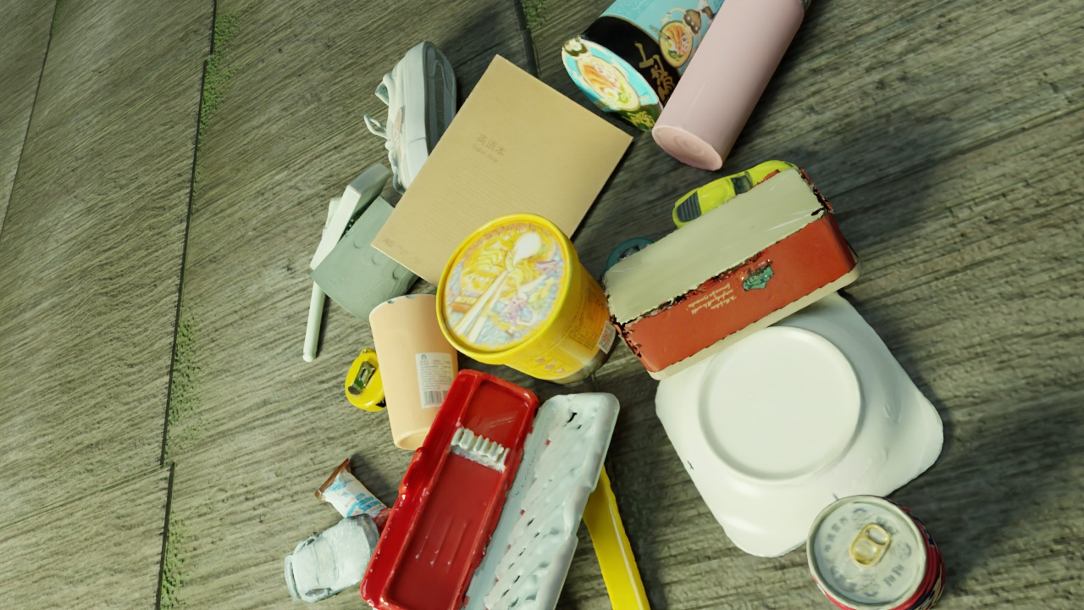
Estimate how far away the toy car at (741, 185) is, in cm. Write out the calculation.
Endpoints: (673, 222), (790, 162)
Physical size ≈ 10.4 cm
Size in pixels = √((790 − 673)² + (222 − 162)²) = 131 px
Focal length ≈ 780 px
Distance from the camera = focal length × physical size / size in pixels = 780 × 10.4 / 131 = 61.9 cm
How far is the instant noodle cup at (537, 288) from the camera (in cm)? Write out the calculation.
Endpoints: (435, 300), (606, 300)
Physical size ≈ 13.7 cm
Size in pixels = 606 − 435 = 171 px
Distance from the camera = focal length × physical size / size in pixels = 780 × 13.7 / 171 = 62.5 cm
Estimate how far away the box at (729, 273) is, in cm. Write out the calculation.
Endpoints: (613, 324), (832, 208)
Physical size ≈ 18.0 cm
Size in pixels = √((832 − 613)² + (324 − 208)²) = 248 px
Distance from the camera = focal length × physical size / size in pixels = 780 × 18.0 / 248 = 56.6 cm
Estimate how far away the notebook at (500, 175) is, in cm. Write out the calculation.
Endpoints: (560, 92), (434, 285)
Physical size ≈ 20.8 cm
Size in pixels = √((560 − 434)² + (285 − 92)²) = 230 px
Distance from the camera = focal length × physical size / size in pixels = 780 × 20.8 / 230 = 70.5 cm
